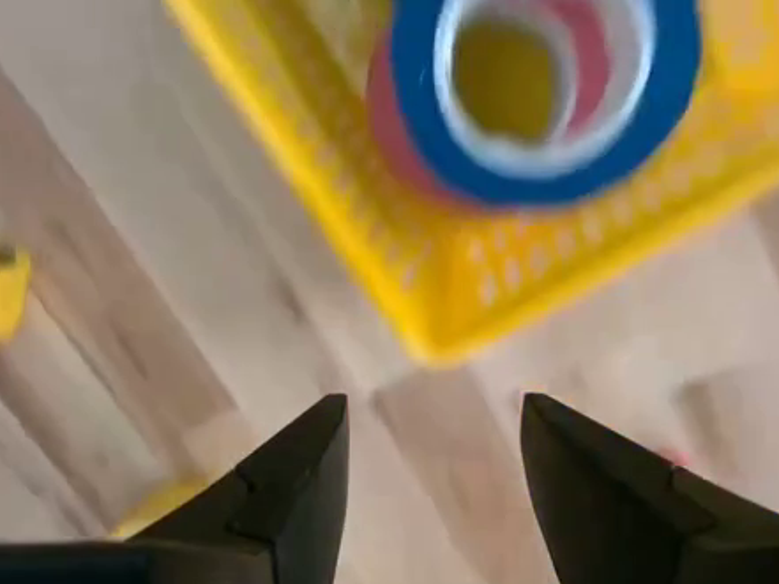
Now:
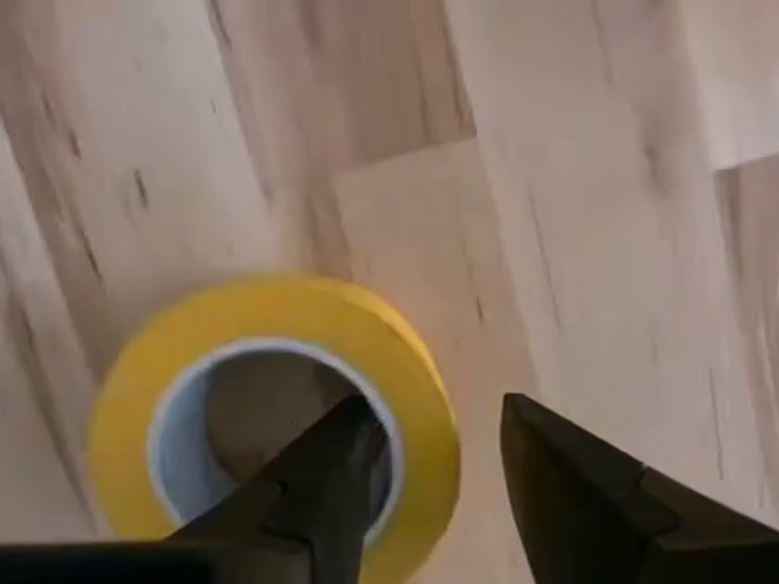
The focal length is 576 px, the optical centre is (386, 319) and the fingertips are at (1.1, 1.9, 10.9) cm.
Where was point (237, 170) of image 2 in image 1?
[136, 444]
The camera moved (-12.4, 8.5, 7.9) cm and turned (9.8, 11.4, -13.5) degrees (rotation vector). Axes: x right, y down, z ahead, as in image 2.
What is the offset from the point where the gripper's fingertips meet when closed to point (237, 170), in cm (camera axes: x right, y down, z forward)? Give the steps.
Match in image 1: (136, 444)
Lens distortion: small
Corrected for the turn = (136, 444) rotated by (-9.8, -11.4, 13.5) degrees = (-72, 485)
Shift in y = 485 - 170 = 315 px
Pixels from centre = 485 - 319 = 166 px
Depth = (focal length * move down - pixels from centre * move ahead) / shift = (576 * 8.5 - 166 * 7.9) / 315 = (4896 - 1311.4) / 315 = 3584.6 / 315 = 11.4 cm
Right of the camera = (x - centre x) * depth / focal length = (237 - 386) * 11.4 / 576 = -2.9 cm
Down from the camera = (y - centre y) * depth / focal length = (170 - 319) * 11.4 / 576 = -2.9 cm
From the fingertips = (right, down, depth) - fingertips = (-2.9, -2.9, 11.4) - (1.1, 1.9, 10.9) = (-4.0, -4.8, 0.5) cm
Would the fingertips close on that exact spot? no
